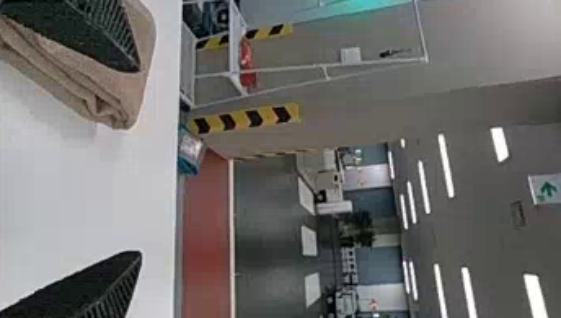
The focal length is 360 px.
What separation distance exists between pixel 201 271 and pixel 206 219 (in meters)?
0.40

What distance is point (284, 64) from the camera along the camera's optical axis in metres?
2.41

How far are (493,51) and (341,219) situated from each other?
12688mm

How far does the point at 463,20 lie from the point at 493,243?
3.32m

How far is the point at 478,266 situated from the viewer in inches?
200.25

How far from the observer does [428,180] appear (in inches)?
311.87

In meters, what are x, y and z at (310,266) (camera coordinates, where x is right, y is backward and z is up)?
(0.610, -7.166, -2.183)

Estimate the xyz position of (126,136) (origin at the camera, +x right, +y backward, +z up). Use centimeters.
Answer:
(-22.0, -50.4, 3.3)

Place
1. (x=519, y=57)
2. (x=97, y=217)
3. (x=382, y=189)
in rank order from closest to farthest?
(x=97, y=217), (x=519, y=57), (x=382, y=189)

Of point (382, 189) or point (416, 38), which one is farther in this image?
point (382, 189)

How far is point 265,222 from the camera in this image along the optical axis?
4.34 metres

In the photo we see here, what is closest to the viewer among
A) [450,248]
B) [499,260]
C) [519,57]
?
[519,57]

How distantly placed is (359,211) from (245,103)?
12.62m

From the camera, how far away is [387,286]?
13.49 meters

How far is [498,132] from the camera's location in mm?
3804

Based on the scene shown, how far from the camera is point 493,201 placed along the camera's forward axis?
429.5 cm

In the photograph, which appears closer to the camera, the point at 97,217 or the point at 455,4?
the point at 97,217

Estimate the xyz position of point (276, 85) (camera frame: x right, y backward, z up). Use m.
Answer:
(-0.028, -2.368, 0.490)

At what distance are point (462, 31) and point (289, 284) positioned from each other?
411.2cm

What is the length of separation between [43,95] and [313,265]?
7703 mm

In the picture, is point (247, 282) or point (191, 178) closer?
point (191, 178)

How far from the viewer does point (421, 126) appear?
2594mm

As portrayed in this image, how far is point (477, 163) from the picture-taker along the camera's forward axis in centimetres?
472.9
